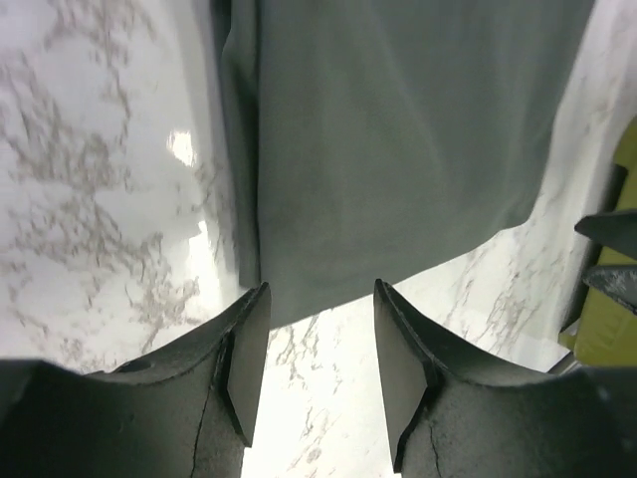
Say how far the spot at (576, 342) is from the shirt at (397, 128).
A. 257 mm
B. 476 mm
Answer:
B
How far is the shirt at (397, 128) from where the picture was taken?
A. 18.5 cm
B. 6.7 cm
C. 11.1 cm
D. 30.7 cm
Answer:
A
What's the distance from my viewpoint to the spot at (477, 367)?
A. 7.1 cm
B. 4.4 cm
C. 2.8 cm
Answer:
A
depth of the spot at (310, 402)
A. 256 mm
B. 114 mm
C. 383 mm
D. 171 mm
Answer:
A
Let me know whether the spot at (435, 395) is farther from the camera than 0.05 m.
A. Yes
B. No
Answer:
A
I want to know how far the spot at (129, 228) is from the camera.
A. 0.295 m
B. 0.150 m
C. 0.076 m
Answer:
B
